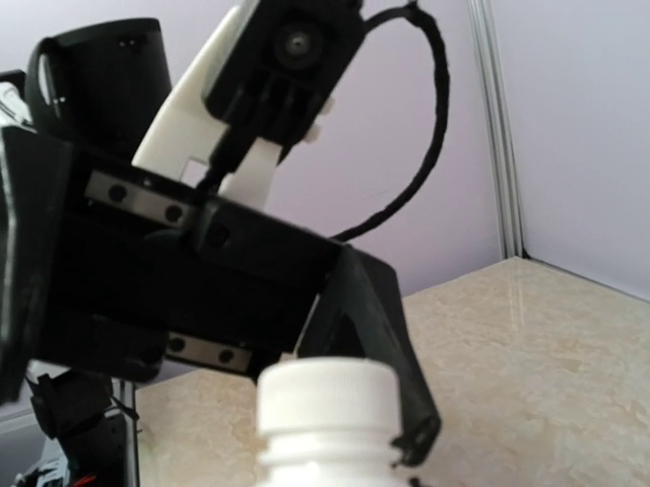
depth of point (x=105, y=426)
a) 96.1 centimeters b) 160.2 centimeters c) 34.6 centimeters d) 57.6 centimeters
d) 57.6 centimeters
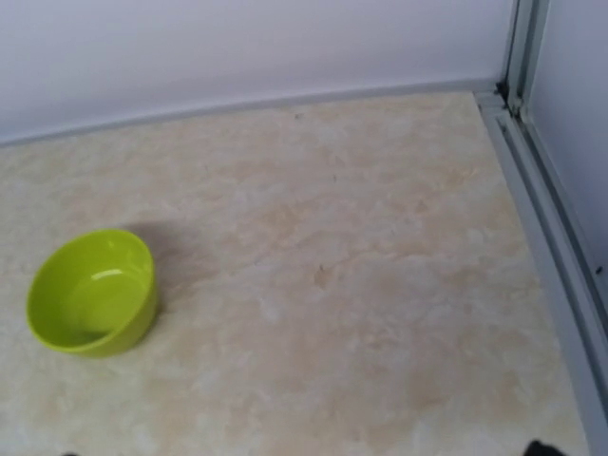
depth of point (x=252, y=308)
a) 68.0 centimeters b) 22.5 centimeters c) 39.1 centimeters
c) 39.1 centimeters
